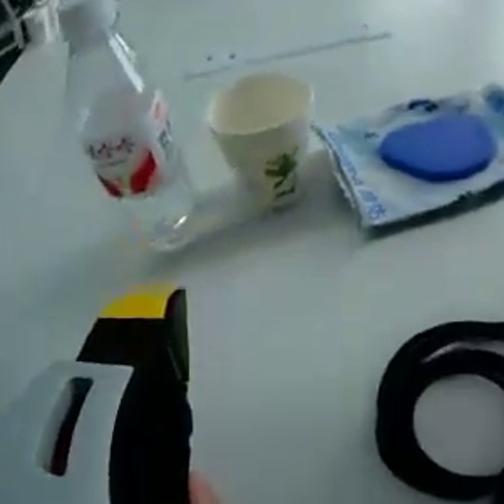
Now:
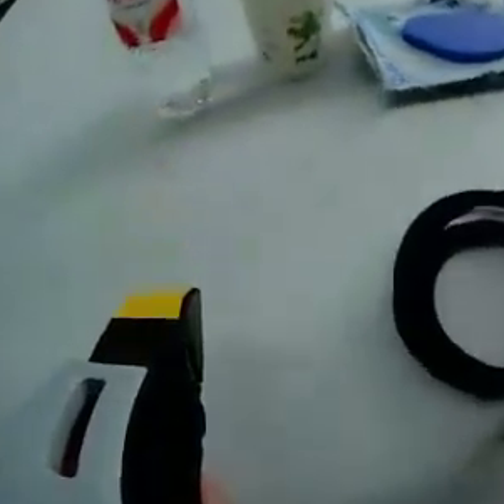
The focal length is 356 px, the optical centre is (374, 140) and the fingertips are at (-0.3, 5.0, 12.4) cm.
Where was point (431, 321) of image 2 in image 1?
[410, 445]
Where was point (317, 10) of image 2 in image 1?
[292, 150]
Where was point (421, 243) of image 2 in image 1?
[400, 378]
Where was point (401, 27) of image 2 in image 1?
[379, 145]
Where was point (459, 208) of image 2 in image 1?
[438, 340]
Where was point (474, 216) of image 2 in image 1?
[452, 346]
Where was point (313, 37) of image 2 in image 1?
[291, 174]
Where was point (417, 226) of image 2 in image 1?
[398, 359]
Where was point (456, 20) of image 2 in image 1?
[434, 130]
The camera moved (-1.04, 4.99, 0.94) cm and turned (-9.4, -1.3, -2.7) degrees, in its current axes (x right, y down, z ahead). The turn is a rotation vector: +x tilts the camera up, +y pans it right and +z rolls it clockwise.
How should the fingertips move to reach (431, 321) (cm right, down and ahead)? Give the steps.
Match in image 1: (410, 445)
Lens distortion: too large to triangulate
Depth ≈ 14.1 cm
Right of the camera ≈ 2.5 cm
Down from the camera ≈ 8.0 cm
From the fingertips = (right, down, depth) - fingertips = (2.5, 8.0, 14.1) - (-0.3, 5.0, 12.4) = (2.8, 3.0, 1.7) cm
If I closed now, would that point be between the fingertips? no
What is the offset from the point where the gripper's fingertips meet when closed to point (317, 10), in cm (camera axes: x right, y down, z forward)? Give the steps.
Match in image 1: (292, 150)
Lens distortion: too large to triangulate
Depth ≈ 21.2 cm
Right of the camera ≈ -3.6 cm
Down from the camera ≈ -8.2 cm
From the fingertips = (right, down, depth) - fingertips = (-3.6, -8.2, 21.2) - (-0.3, 5.0, 12.4) = (-3.3, -13.2, 8.8) cm
If I closed now, would that point be between the fingertips? no
